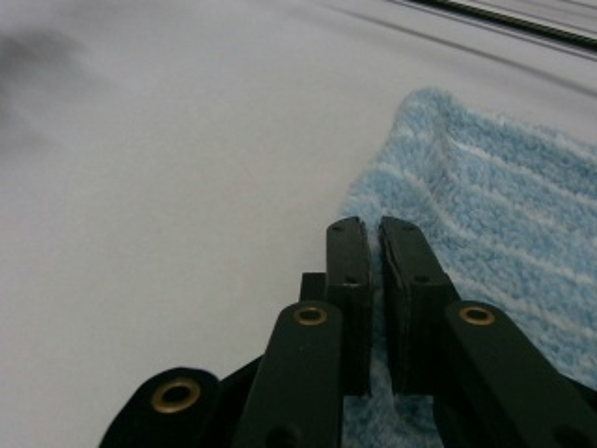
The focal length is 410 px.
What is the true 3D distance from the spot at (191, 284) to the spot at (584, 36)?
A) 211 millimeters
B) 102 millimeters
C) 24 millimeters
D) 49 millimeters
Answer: A
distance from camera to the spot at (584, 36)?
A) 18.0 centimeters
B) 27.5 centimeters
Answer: A
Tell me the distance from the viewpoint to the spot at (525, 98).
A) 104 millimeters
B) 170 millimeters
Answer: B
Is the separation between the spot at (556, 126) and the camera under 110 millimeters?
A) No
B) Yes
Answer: A
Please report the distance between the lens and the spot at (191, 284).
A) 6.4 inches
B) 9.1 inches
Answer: A
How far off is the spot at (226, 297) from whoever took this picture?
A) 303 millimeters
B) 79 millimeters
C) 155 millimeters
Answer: C
